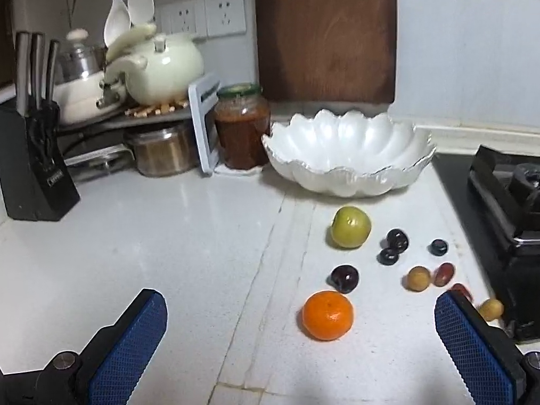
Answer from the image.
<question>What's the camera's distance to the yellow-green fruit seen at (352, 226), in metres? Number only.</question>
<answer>0.367</answer>
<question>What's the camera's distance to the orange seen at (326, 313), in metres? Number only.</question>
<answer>0.267</answer>
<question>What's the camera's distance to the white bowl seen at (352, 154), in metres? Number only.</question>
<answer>0.616</answer>
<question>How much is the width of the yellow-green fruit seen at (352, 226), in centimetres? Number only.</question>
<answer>4.4</answer>
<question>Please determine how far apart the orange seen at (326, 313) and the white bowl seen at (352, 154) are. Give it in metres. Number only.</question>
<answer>0.401</answer>
